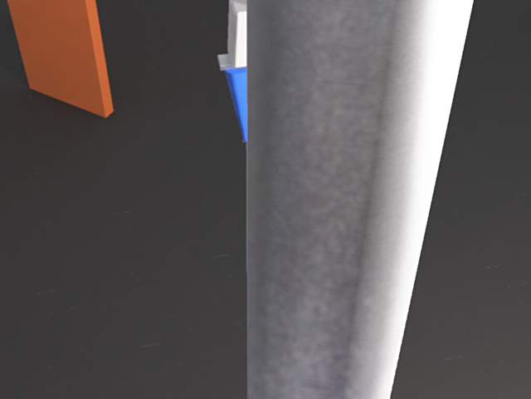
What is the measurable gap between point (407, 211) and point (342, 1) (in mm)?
86

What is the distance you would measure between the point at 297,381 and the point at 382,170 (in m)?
0.116

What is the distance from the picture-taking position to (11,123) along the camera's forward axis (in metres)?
2.147

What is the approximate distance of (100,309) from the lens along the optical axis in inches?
65.79

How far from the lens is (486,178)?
79.32 inches

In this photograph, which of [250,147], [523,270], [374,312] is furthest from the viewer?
[523,270]

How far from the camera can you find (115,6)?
103.78 inches

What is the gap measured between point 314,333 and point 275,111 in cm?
9.9

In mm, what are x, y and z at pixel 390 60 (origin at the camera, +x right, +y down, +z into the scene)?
(36, -40, 207)

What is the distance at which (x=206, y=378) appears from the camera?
5.078 ft

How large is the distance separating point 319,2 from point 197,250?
1.628 m

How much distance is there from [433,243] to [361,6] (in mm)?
1696

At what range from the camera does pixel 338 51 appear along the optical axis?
0.206 metres

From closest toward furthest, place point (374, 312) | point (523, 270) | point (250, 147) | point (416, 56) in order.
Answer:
point (416, 56)
point (250, 147)
point (374, 312)
point (523, 270)

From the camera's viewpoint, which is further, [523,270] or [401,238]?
[523,270]

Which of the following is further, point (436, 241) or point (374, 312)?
point (436, 241)

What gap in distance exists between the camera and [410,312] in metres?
1.683

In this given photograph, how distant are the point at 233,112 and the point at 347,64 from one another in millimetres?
2012

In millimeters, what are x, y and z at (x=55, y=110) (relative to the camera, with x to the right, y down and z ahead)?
(-642, -272, 2196)

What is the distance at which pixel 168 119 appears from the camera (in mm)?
2175

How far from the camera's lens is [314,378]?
303 mm

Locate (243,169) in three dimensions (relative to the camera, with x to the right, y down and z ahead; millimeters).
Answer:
(-62, -85, 2023)
